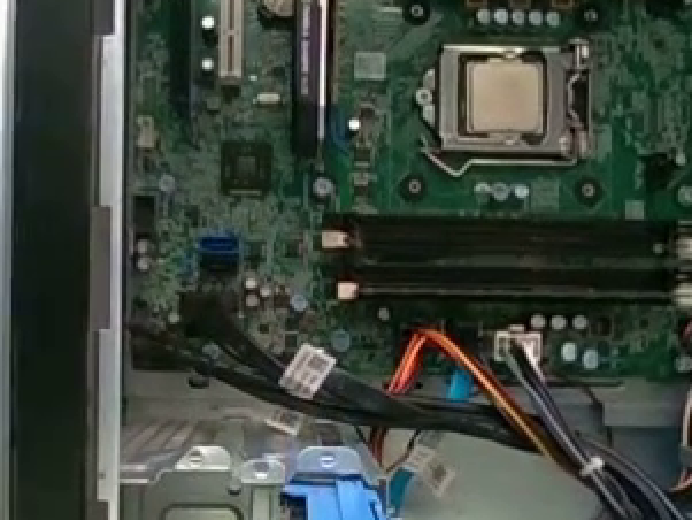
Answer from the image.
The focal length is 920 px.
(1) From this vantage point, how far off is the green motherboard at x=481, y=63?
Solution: 0.395 m
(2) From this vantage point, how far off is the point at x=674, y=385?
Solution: 0.405 m
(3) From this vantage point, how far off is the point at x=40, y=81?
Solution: 0.229 m
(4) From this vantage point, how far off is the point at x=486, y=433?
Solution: 0.337 m
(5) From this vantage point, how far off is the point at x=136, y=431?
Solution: 0.341 m
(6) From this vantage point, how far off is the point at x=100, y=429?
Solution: 0.231 m
